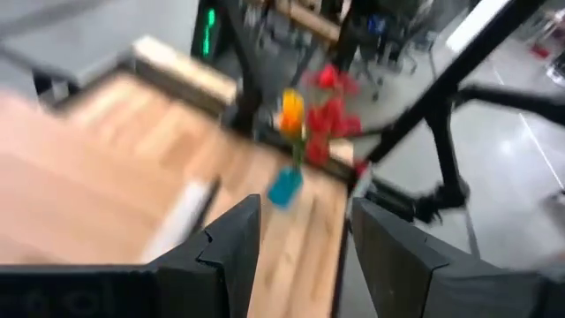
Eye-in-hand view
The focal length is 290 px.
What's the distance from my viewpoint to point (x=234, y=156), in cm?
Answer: ~75.7 cm.
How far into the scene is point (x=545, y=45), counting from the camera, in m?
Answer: ~5.146 m.
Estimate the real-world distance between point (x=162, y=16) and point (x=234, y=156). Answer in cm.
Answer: ~248.3 cm.
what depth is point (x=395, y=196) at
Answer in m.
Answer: ~0.882 m.
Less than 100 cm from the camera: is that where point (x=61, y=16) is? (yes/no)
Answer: No.
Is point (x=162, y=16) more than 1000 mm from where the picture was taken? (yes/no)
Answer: Yes.
